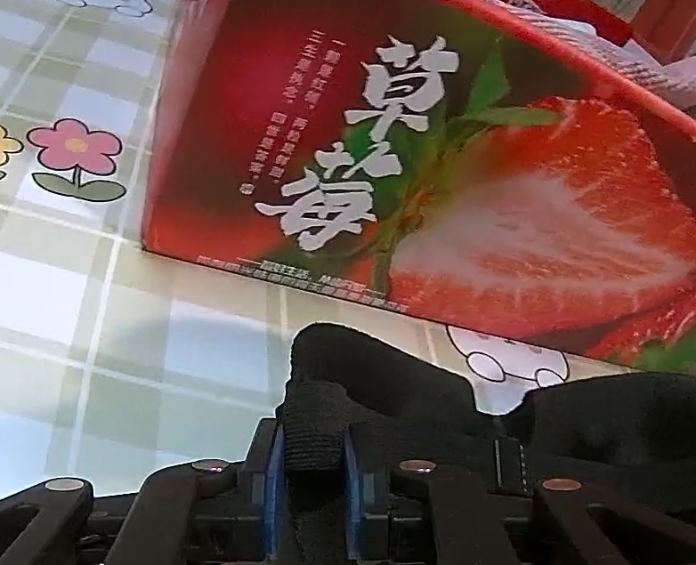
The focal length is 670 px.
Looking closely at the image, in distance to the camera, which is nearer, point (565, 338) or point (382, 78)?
point (382, 78)

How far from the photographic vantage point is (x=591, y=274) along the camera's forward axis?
27.0cm

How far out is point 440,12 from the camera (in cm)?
18.1

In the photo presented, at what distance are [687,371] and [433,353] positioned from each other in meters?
0.199

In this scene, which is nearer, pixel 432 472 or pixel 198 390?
pixel 432 472

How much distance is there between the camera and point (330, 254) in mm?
243

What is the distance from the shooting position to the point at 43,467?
155 millimetres

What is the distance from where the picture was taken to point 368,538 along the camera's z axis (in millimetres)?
95

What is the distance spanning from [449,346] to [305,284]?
0.066 m

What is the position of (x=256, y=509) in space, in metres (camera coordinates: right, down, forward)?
(-0.013, 0.033, 0.093)

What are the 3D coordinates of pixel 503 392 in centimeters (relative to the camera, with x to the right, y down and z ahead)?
(6.4, 4.6, 26.7)

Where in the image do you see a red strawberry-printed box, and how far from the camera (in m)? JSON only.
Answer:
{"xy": [465, 176], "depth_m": 0.225}

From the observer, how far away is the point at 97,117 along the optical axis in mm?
278

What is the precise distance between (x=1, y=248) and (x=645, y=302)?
0.890 feet

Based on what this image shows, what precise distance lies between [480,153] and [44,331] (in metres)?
0.152

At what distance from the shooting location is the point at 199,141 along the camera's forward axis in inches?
7.96

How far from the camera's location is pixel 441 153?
21.7 centimetres

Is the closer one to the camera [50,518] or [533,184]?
[50,518]

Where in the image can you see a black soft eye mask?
[626,434]
